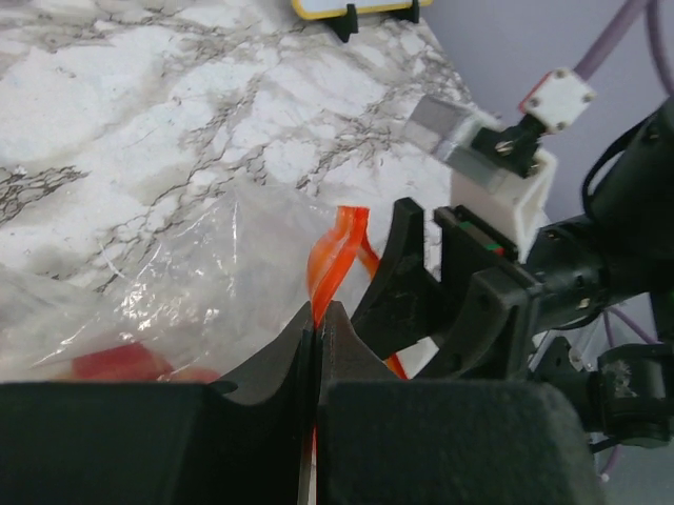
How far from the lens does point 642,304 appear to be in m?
0.65

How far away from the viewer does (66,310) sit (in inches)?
9.94

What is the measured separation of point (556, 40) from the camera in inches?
21.99

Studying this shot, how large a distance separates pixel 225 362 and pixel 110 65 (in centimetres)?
24.9

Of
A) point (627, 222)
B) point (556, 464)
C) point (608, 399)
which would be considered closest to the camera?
point (556, 464)

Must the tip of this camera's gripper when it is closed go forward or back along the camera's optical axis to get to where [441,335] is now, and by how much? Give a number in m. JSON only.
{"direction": "forward", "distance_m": 0.104}

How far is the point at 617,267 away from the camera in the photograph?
218 millimetres

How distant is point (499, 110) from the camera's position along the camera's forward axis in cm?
64.6

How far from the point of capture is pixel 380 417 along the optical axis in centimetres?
3.1

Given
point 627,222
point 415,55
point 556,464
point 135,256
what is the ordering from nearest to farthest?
point 556,464 → point 627,222 → point 135,256 → point 415,55

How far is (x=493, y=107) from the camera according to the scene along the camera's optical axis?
2.131ft

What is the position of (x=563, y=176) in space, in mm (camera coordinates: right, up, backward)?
(342, 126, -629)

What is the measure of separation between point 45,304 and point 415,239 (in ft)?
0.74

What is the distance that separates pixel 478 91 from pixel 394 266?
0.53 meters

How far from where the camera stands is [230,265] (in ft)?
1.06

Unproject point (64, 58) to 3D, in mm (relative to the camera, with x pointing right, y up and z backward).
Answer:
(-206, 149, -304)

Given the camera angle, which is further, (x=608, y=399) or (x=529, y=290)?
(x=608, y=399)

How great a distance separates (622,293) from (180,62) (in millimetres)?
378

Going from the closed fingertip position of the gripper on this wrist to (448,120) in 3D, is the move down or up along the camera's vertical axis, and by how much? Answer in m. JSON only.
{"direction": "up", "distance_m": 0.076}

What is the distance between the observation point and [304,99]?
0.43 m

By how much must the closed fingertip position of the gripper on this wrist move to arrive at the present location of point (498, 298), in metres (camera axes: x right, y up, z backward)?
(0.071, 0.002, -0.017)

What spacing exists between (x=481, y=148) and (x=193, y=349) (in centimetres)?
22.8

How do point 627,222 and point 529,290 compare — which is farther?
point 627,222

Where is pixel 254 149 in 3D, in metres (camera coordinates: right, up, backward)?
(-0.078, 0.098, -0.373)

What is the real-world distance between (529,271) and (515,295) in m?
0.02

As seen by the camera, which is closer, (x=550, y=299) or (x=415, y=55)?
(x=550, y=299)

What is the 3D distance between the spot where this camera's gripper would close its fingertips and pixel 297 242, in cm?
22.1
